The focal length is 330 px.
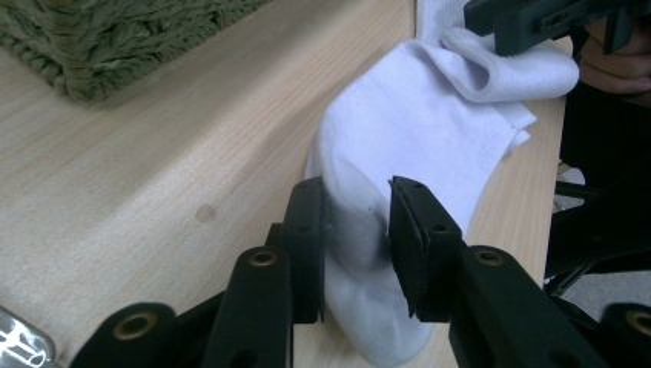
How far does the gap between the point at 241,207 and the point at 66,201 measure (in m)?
0.049

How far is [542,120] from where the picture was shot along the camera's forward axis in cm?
24.1

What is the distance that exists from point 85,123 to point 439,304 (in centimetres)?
11.2

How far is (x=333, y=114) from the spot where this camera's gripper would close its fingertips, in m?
0.039

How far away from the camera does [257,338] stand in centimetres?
5.0

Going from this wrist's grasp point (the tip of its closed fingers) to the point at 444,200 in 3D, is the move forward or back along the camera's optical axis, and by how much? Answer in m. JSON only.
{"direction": "forward", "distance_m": 0.039}

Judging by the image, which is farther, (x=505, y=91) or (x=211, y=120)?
(x=505, y=91)

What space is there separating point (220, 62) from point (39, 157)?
69 mm

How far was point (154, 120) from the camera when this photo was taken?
0.364ft

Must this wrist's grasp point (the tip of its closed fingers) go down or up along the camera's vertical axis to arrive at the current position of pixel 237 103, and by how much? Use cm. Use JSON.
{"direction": "up", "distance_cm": 3.8}

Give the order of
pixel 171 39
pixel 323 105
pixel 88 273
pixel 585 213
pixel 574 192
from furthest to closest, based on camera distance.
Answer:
pixel 574 192 > pixel 585 213 > pixel 323 105 > pixel 171 39 > pixel 88 273

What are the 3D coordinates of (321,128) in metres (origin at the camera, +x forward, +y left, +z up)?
(0.127, 0.001, 0.021)

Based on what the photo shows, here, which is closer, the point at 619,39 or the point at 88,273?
the point at 88,273

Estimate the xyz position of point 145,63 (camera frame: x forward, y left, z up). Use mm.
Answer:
(108, 59, 39)

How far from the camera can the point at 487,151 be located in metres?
0.180

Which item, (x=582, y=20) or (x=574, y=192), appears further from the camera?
(x=574, y=192)

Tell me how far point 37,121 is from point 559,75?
24.1cm

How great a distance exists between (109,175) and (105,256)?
2.4 centimetres

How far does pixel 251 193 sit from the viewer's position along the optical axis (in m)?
0.117

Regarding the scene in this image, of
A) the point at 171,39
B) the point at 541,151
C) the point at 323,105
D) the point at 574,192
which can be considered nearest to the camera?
the point at 171,39

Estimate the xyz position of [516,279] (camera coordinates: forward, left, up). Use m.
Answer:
(0.062, -0.036, -0.018)

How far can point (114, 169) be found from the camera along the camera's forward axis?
10.0 centimetres

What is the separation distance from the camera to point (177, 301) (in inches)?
3.71

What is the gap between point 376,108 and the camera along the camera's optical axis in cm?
15.4

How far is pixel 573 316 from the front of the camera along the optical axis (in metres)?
0.060

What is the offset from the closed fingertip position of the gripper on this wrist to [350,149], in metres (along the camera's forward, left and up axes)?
(0.011, 0.001, 0.019)

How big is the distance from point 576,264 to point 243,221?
43.3 centimetres
